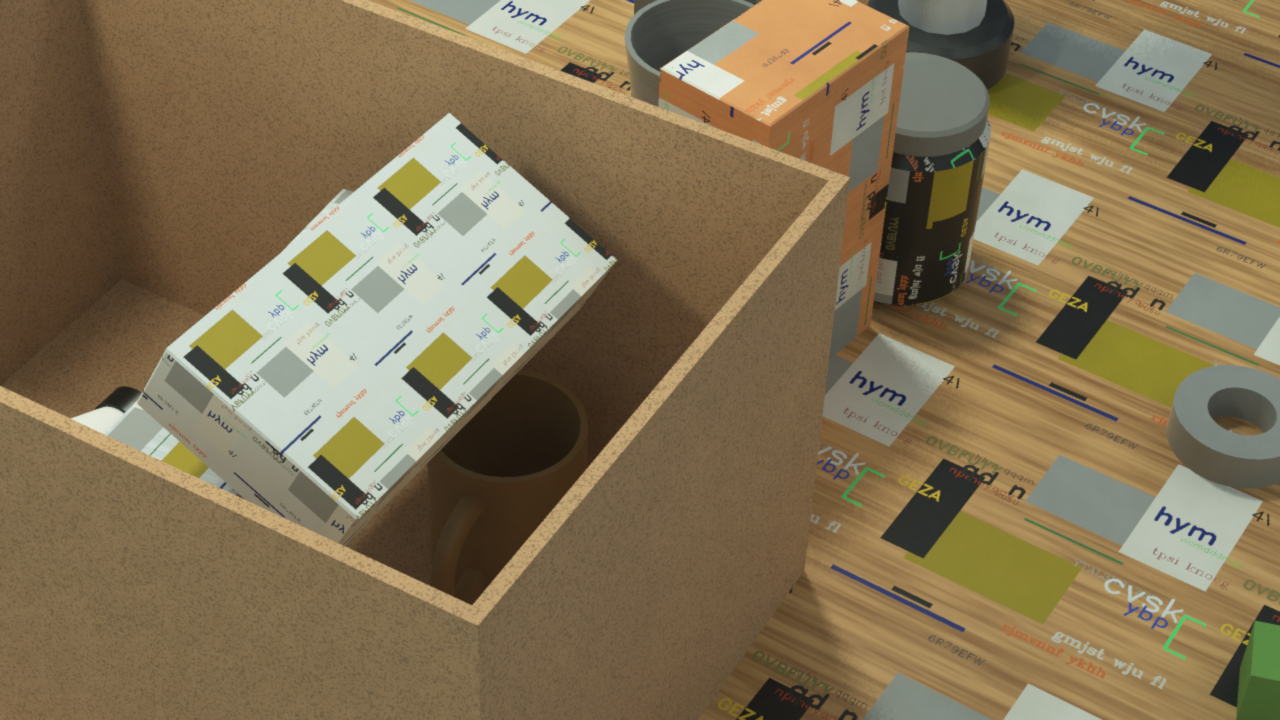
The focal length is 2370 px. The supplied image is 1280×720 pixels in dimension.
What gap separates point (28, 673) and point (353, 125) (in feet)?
0.884

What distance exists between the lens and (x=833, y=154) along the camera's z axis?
3.425ft

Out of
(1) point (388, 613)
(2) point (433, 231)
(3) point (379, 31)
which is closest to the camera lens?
(1) point (388, 613)

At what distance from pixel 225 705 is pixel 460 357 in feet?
0.496

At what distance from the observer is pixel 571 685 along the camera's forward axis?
82.4cm

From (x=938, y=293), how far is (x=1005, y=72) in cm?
20.3

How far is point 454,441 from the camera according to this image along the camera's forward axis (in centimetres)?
102.2

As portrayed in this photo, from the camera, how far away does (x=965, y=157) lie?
111.7cm

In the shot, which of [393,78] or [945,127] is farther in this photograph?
[945,127]

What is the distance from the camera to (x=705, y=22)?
47.79 inches

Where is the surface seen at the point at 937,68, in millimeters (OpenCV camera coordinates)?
(143, -140, 1138)

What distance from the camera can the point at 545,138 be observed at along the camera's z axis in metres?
0.957

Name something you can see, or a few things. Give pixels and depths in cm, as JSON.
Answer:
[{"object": "mug", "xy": [502, 506], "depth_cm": 97.2}, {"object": "box", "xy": [376, 334], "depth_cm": 86.1}]

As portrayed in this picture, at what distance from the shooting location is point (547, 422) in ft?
3.356

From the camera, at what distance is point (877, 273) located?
115.7 cm

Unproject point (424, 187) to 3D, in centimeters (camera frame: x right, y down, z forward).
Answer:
(-8.3, -6.6, 91.2)

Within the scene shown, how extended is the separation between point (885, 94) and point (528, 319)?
0.793 feet

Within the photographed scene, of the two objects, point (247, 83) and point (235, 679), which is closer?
point (235, 679)
